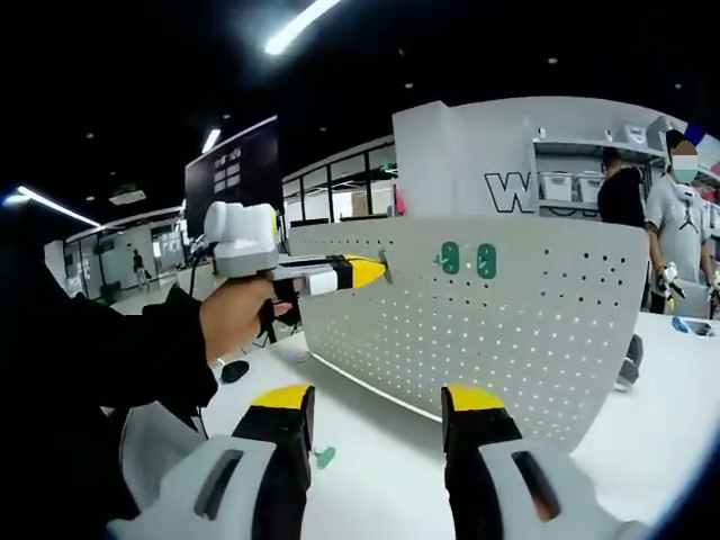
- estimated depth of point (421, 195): 2.825 meters
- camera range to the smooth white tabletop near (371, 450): 0.336 meters
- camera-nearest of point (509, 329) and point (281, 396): point (281, 396)
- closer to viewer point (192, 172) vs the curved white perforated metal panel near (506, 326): the curved white perforated metal panel near (506, 326)
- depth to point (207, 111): 1.707 meters
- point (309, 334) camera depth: 0.648 meters
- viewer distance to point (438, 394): 0.378 meters
